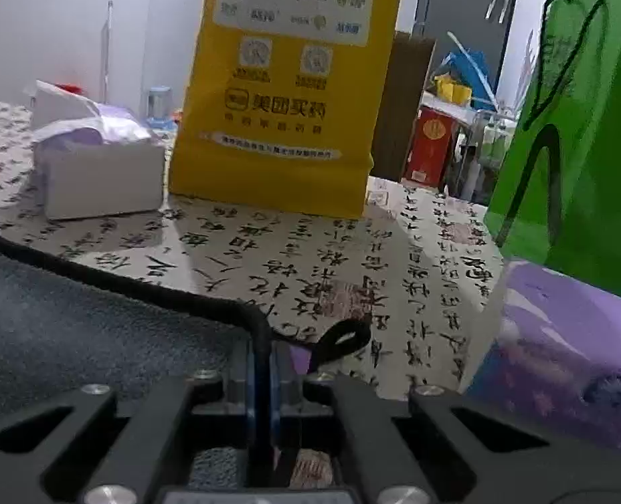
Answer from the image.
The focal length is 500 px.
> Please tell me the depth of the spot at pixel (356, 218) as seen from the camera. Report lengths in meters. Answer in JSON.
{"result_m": 0.455}
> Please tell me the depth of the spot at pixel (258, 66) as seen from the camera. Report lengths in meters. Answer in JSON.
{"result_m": 0.356}
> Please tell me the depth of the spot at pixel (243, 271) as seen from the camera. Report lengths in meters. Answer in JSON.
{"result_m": 0.341}
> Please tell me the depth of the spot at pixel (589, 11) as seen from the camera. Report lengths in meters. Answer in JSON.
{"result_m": 0.324}
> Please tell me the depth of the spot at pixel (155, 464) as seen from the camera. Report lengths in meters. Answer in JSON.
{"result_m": 0.063}
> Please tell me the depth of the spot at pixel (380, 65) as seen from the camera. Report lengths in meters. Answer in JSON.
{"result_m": 0.378}
